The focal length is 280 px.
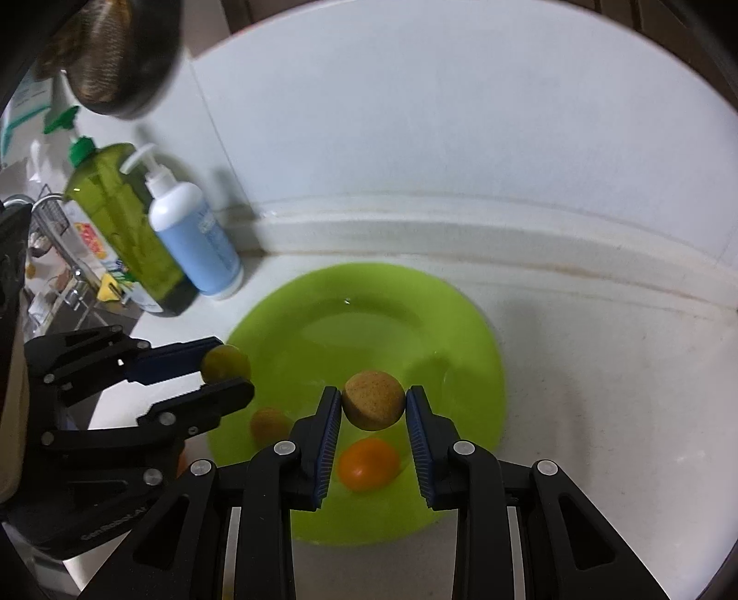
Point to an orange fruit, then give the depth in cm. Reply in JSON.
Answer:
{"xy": [369, 464], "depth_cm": 14.0}

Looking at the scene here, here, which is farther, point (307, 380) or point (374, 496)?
point (307, 380)

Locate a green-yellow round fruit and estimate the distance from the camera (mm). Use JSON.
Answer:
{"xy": [224, 364], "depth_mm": 130}

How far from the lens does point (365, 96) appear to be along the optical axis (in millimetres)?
169

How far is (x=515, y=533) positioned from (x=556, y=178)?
10.52 inches

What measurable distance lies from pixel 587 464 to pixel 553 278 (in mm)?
172

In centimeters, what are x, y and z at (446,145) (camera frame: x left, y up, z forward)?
(-5.8, 13.6, 19.0)

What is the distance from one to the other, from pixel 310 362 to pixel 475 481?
17.4 cm

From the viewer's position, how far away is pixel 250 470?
0.214 feet

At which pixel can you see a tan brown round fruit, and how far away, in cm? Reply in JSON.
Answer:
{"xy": [373, 399], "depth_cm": 11.4}

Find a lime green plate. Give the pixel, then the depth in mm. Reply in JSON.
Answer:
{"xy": [452, 332], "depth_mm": 201}

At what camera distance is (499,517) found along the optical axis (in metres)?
0.050

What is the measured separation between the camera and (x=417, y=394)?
0.110m

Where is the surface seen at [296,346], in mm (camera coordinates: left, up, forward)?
(63, -24, 228)

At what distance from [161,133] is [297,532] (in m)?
0.399

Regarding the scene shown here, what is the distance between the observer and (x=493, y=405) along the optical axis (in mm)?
160

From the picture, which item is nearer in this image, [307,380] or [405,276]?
[307,380]

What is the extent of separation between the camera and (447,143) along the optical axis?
0.618 ft

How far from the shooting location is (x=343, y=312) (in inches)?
9.46

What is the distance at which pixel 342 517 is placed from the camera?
138mm

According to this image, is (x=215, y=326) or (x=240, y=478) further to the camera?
(x=215, y=326)

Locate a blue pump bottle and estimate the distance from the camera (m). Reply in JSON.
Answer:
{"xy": [196, 235], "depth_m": 0.220}

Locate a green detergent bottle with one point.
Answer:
[125,222]
